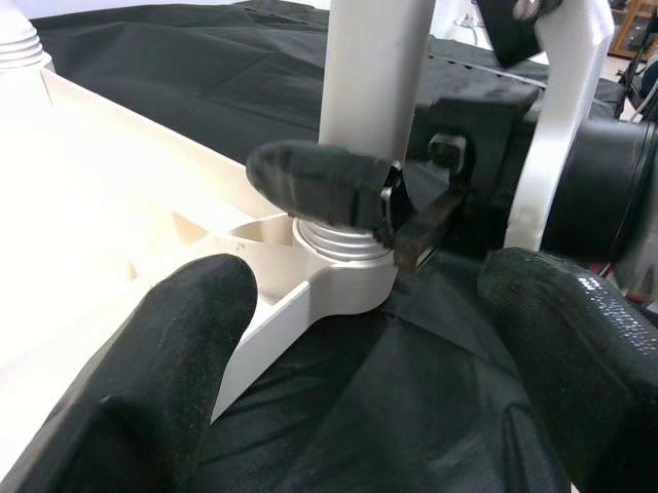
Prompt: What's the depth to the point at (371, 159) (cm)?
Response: Around 12.1 cm

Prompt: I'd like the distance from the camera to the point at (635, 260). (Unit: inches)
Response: Around 4.3 in

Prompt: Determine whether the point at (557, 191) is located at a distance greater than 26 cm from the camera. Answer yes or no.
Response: No

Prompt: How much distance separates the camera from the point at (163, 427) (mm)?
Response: Around 59 mm

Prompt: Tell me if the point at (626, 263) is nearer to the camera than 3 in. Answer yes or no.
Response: No

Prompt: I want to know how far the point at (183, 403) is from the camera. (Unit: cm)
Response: Around 6.2 cm

